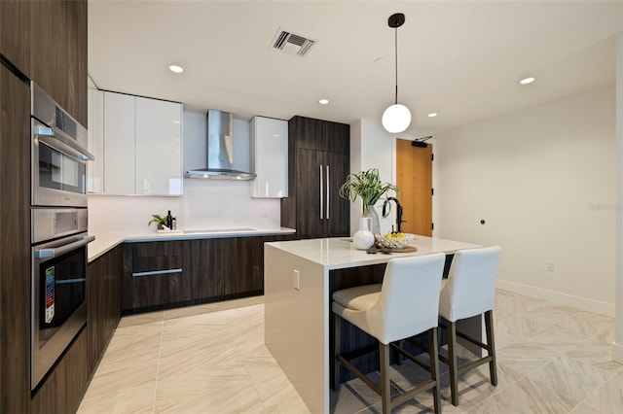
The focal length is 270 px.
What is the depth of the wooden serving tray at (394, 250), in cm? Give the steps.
Opposite edges: (366, 250), (417, 249)
Real size: about 33.1 cm
Size in pixels = sqrt((417 - 366)^2 + (250 - 249)^2) = 51 px
Depth = focal length * real size / size in pixels = 270 * 33.1 / 51 = 175.2 cm
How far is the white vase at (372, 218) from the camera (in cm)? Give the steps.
Opposite edges: (367, 206), (380, 233)
Real size: about 22.7 cm
Size in pixels = sqrt((380 - 367)^2 + (233 - 206)^2) = 30 px
Depth = focal length * real size / size in pixels = 270 * 22.7 / 30 = 204.3 cm
